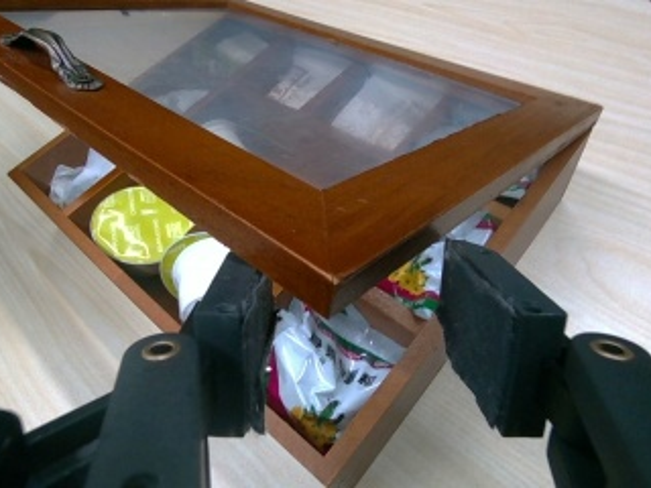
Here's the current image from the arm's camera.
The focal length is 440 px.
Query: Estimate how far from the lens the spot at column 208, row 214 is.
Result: around 8.2cm
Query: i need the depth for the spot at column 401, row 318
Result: around 16.9cm
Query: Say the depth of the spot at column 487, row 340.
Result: around 7.8cm
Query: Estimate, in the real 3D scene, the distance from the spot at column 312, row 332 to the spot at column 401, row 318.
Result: around 3.6cm
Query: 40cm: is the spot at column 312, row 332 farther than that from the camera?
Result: nope
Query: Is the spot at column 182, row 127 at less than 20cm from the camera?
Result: yep
